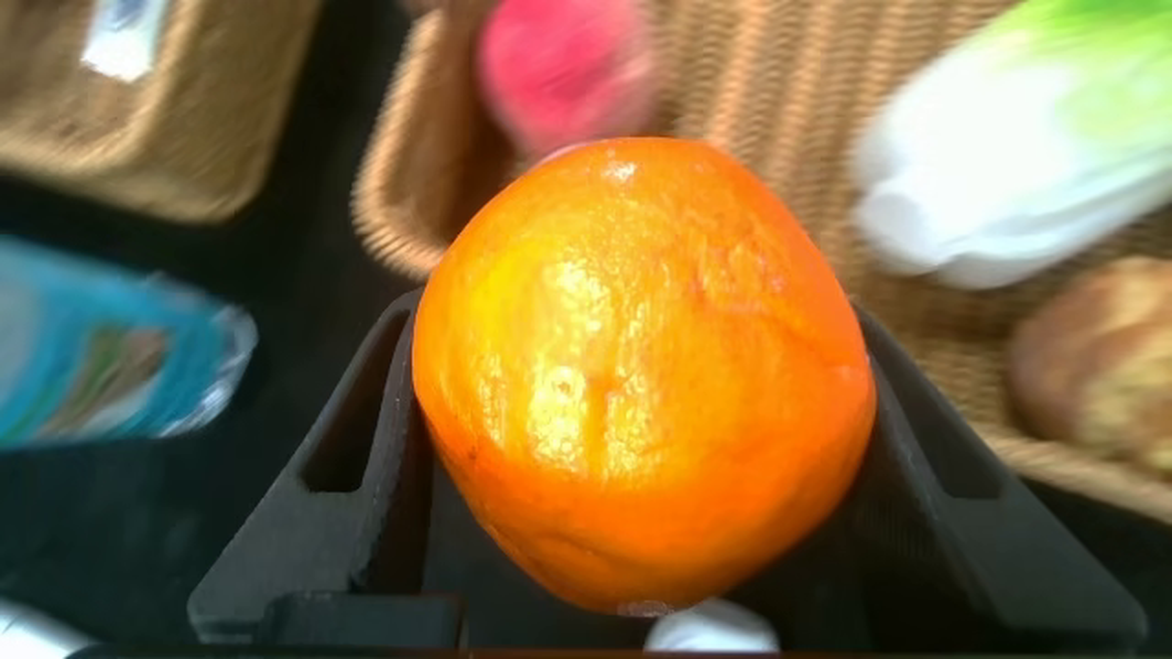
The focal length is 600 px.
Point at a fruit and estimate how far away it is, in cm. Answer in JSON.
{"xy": [641, 367], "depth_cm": 7.5}
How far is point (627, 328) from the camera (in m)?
0.076
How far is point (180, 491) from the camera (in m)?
0.261
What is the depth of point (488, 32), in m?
0.205
